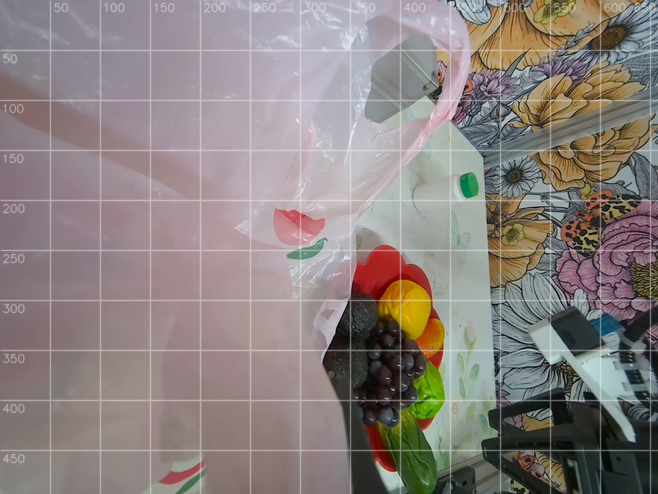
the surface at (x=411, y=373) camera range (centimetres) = 34
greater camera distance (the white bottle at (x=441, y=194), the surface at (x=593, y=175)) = surface at (x=593, y=175)
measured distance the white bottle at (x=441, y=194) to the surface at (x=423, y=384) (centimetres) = 31
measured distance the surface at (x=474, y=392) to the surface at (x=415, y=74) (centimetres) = 59
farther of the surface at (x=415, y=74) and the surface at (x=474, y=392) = surface at (x=474, y=392)
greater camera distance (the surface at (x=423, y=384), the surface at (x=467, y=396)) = surface at (x=467, y=396)
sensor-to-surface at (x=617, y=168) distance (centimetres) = 64
